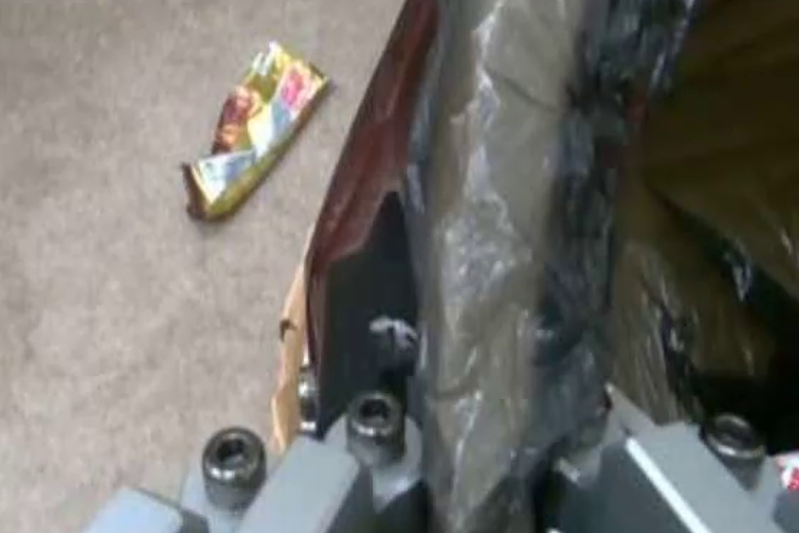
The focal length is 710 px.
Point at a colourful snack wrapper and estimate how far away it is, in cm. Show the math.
Location: (268, 105)
Edges: (193, 216), (300, 59)
Apparent span = sqrt((300 - 193)**2 + (216 - 59)**2) = 190 px
Actual span ~ 18.3 cm
Distance = focal length * actual span / apparent span = 710 * 18.3 / 190 = 68.4 cm
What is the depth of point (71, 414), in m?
0.538
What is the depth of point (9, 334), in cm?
57.9
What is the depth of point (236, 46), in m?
0.803
